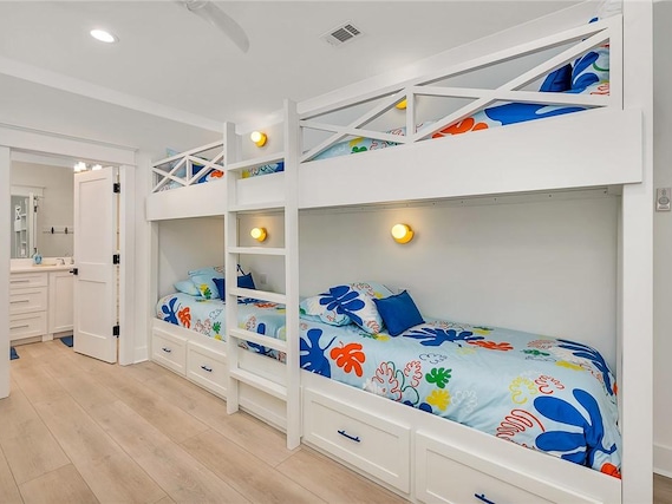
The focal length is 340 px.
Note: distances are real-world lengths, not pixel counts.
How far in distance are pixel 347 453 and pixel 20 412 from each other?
94.6 inches

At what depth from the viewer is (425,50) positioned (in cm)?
255

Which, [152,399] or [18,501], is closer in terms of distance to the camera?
[18,501]

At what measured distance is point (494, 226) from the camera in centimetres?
234

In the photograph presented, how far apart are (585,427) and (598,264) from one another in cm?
115

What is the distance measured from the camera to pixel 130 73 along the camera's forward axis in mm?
2950

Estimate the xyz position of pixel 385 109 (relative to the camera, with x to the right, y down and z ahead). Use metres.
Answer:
(0.25, -0.71, 1.71)

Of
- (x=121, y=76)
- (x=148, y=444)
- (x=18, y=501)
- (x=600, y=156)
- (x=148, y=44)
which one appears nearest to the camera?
(x=600, y=156)

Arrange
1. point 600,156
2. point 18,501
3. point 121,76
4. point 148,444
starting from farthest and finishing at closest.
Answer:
point 121,76, point 148,444, point 18,501, point 600,156

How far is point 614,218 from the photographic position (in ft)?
6.30

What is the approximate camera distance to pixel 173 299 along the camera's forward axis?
11.3 ft

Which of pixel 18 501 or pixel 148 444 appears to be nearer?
pixel 18 501

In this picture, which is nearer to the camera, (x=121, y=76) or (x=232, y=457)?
(x=232, y=457)

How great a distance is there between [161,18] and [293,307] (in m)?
2.01

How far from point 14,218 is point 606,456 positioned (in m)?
6.39

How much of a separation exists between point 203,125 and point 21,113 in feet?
5.10

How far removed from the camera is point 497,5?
2046 mm

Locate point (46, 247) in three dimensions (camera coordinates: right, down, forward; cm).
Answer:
(-400, -6, 491)

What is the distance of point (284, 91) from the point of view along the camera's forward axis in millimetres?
3283

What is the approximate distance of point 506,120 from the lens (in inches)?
54.7

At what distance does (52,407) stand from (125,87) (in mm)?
2723

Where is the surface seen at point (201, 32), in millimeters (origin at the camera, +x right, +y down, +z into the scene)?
(-911, -1494, 2377)

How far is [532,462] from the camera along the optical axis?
4.24 feet
